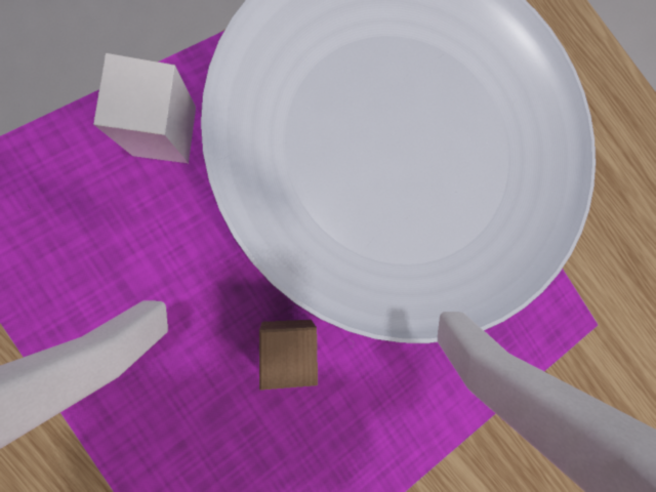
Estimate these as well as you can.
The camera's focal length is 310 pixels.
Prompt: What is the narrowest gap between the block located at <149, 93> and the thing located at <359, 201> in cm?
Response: Around 1.0 cm

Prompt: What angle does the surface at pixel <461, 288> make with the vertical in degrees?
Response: Around 66°

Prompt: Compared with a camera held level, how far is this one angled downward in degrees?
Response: Around 80°

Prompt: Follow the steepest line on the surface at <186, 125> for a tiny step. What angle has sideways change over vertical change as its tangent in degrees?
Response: Around 0°

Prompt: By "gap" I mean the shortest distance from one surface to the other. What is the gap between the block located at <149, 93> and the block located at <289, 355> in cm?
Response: Around 9.9 cm

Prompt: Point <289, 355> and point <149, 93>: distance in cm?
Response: Around 13.7 cm

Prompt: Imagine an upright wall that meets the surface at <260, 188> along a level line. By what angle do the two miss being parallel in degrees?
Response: Around 66°

